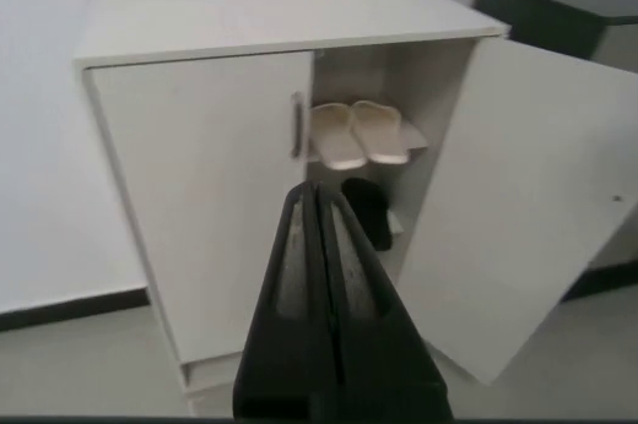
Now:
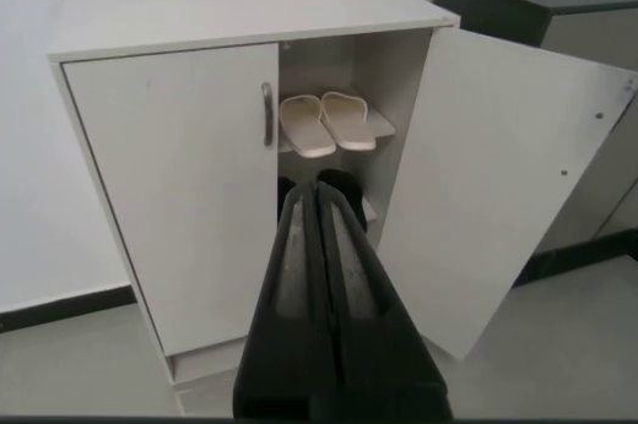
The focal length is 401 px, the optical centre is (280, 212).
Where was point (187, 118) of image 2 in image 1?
[213, 126]
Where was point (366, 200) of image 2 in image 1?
[392, 213]
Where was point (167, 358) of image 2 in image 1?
[182, 364]
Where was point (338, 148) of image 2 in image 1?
[368, 161]
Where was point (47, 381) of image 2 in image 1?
[61, 380]
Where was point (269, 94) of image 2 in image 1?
[299, 104]
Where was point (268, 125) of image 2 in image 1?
[297, 135]
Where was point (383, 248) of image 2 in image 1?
[409, 262]
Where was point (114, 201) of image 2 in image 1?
[135, 209]
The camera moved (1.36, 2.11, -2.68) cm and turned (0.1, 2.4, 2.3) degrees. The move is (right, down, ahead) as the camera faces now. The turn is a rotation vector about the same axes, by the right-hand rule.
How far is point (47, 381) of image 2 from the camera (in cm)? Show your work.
In image 1: (61, 380)
Lens distortion: small
With the camera's turn undone = (61, 380) rotated by (-0.1, -2.4, -2.3) degrees = (46, 394)
Disparity in y = 394 − 381 = 13 px
Pixels from centre = 394 − 212 = 182 px
Depth = (focal length × move down − pixels from centre × move ahead) / disparity = (401 × 2.11 − 182 × (-2.68)) / 13 = (846.11 − (-487.76)) / 13 = 1333.87 / 13 = 102.6 cm
